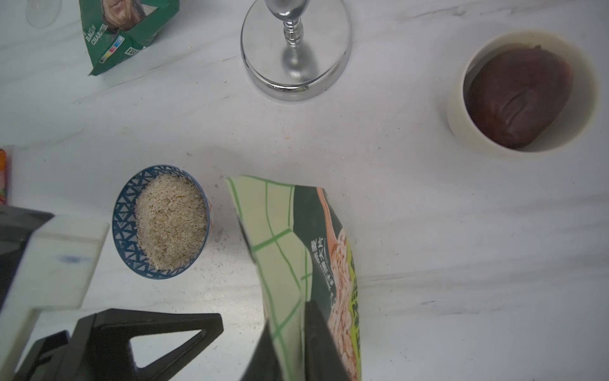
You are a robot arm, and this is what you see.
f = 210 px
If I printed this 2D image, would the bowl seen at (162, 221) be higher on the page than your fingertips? yes
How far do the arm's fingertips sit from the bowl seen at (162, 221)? approx. 20.2 centimetres
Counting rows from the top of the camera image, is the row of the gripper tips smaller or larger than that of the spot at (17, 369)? smaller
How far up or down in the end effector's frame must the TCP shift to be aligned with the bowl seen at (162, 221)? 4.3 centimetres down
